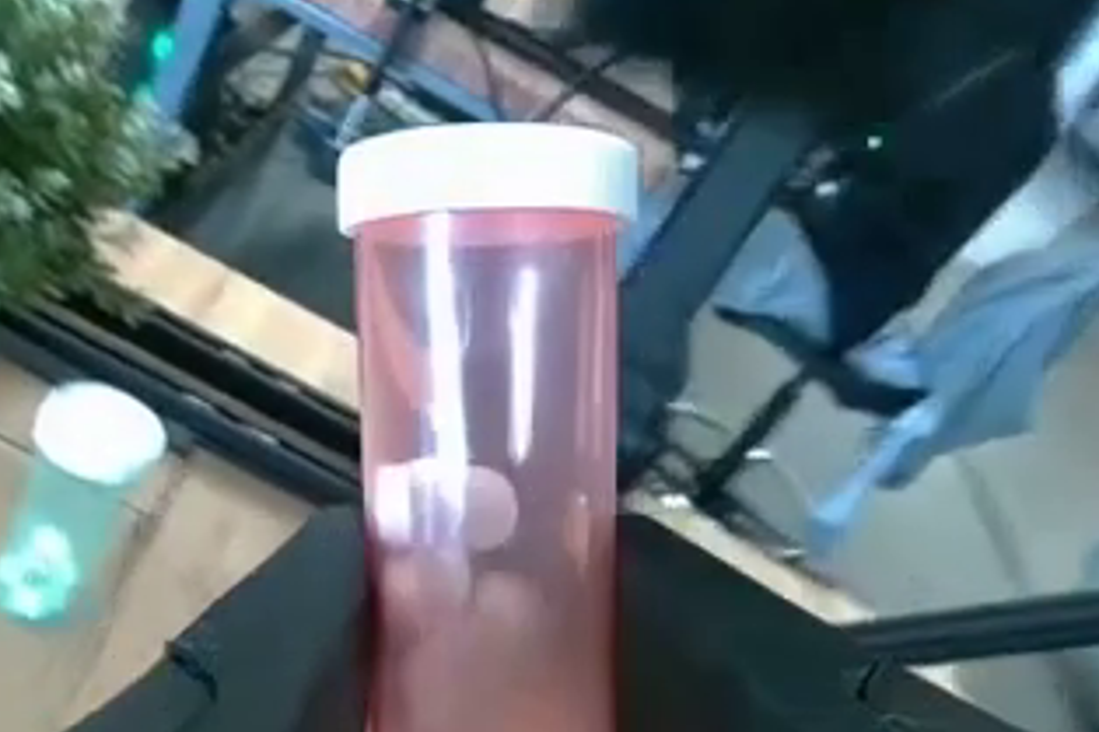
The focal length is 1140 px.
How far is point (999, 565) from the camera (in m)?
2.967
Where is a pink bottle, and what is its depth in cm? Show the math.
Pixel: (481, 204)
Edge pixels: (369, 507), (614, 507)
Size in pixels = 614 - 369 = 245 px
True size ≈ 2.1 cm
Distance = focal length * true size / size in pixels = 1140 * 2.1 / 245 = 9.8 cm
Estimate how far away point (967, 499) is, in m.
3.219
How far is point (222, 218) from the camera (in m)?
2.329
